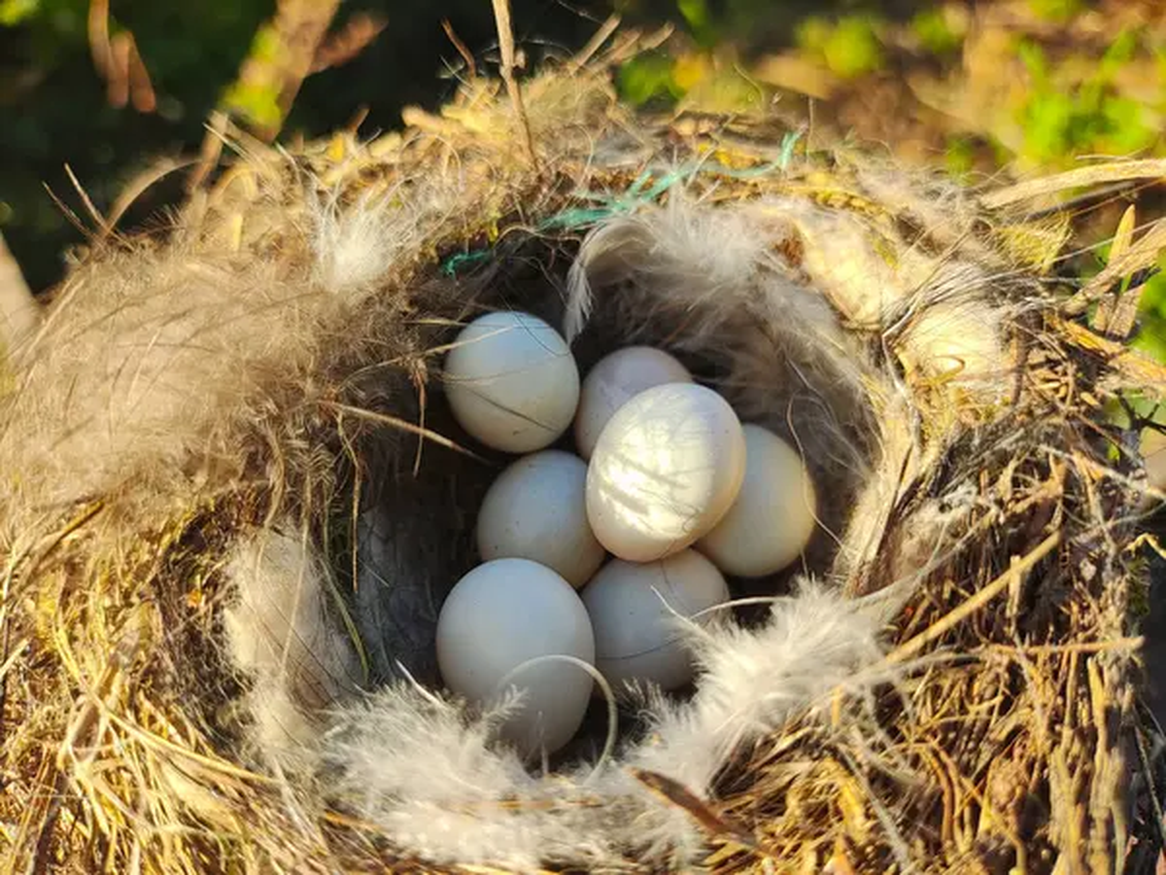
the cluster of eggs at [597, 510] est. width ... 4 centimeters
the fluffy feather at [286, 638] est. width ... 1 centimeter
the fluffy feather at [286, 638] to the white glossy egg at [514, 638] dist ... 2 centimeters
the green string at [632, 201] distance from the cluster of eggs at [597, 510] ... 3 centimeters
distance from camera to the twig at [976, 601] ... 14 centimeters
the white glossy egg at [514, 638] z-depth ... 17 centimeters
